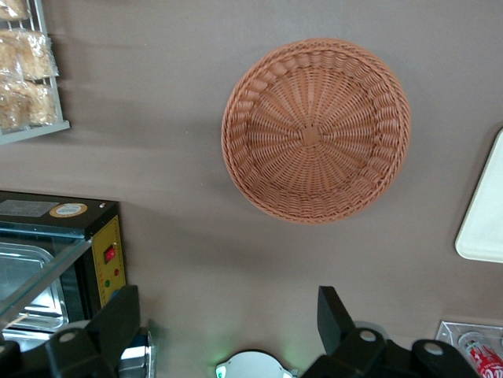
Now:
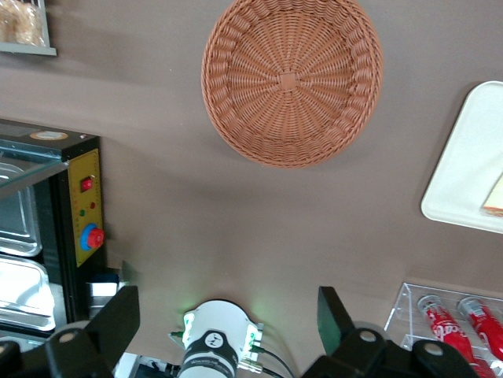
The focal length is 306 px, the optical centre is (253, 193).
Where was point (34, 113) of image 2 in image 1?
[50, 183]
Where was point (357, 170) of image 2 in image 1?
[386, 215]
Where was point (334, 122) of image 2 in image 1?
[360, 172]
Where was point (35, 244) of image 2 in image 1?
[61, 318]
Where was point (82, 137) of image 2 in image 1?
[101, 207]
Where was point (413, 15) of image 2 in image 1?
[435, 62]
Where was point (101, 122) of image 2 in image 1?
[119, 188]
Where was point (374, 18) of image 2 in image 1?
[395, 67]
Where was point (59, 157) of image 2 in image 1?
[82, 236]
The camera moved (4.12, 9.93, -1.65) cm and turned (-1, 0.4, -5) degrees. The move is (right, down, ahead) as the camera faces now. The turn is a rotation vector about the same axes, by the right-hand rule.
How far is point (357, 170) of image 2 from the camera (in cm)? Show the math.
Same point in image 1: (386, 215)
Lens distortion: small
Corrected for the turn = (386, 215) rotated by (1, -0.4, 5) degrees = (381, 221)
Parallax in y = 221 − 170 = 51 px
Pixels from centre = 221 − 193 = 28 px
Depth = (focal length × move down − pixels from centre × move ahead) / parallax = (306 × 9.93 − 28 × (-1.65)) / 51 = (3038.58 − (-46.2)) / 51 = 3084.78 / 51 = 60.5 cm
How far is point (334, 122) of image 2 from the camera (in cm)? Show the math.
Same point in image 1: (360, 172)
Lens distortion: small
Corrected for the turn = (360, 172) rotated by (1, -0.4, 5) degrees = (359, 176)
Parallax in y = 176 − 122 = 54 px
Pixels from centre = 176 − 193 = -17 px
Depth = (focal length × move down − pixels from centre × move ahead) / parallax = (306 × 9.93 − (-17) × (-1.65)) / 54 = (3038.58 − 28.05) / 54 = 3010.53 / 54 = 55.8 cm
